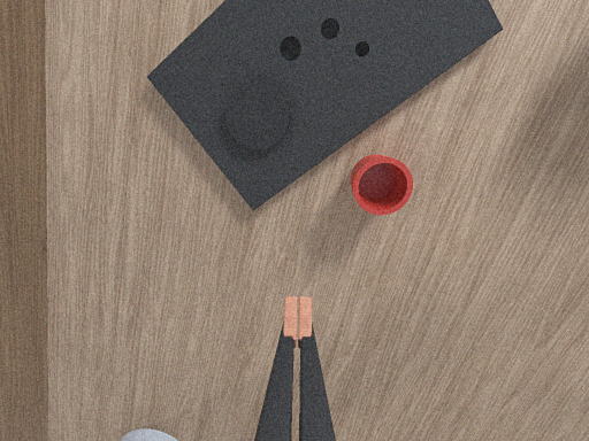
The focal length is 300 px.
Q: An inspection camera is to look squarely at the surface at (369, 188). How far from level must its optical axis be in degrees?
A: 89°
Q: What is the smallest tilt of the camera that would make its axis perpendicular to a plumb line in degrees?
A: 72°
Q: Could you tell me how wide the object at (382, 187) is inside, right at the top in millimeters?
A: 34 millimeters
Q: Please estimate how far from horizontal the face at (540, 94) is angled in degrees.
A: 0°
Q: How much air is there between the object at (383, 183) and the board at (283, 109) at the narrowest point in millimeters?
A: 18 millimeters
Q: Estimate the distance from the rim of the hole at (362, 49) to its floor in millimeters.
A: 6 millimeters
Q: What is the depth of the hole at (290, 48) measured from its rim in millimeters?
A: 7 millimeters
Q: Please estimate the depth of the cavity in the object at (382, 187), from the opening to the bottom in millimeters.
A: 31 millimeters
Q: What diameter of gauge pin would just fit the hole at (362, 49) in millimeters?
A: 10 millimeters
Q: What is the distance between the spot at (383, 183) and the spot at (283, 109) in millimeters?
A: 98 millimeters
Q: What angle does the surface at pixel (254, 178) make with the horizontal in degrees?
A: 0°
